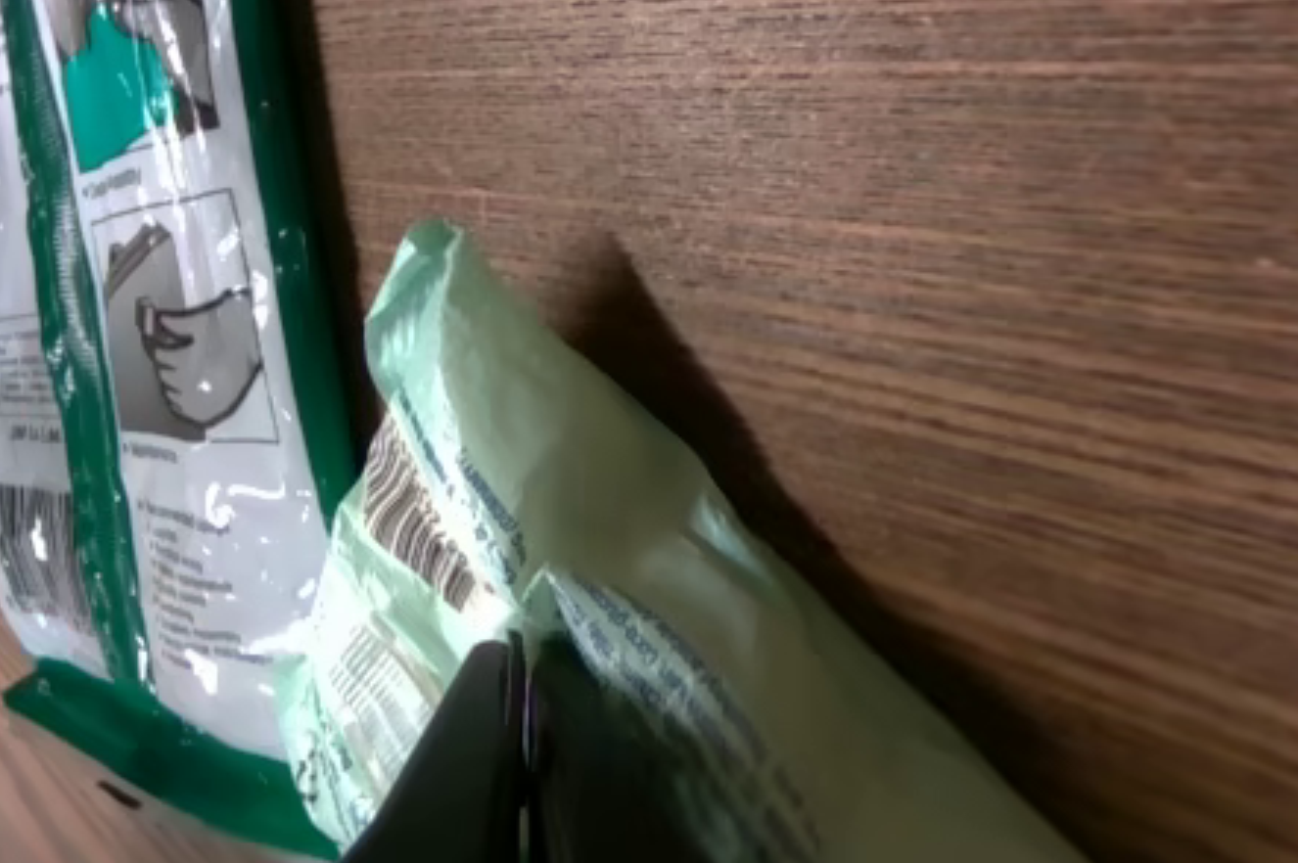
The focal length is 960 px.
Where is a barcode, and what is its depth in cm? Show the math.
Position in the image: (30, 509)
Opposite edges: (29, 489), (48, 614)
Size in pixels = sqrt((48 - 29)^2 + (614 - 489)^2) = 126 px
Physical size: about 2.9 cm
Distance from the camera = focal length * physical size / size in pixels = 960 * 2.9 / 126 = 22.1 cm
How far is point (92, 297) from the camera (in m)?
0.172
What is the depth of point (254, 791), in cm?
17.0
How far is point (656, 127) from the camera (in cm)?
10.3
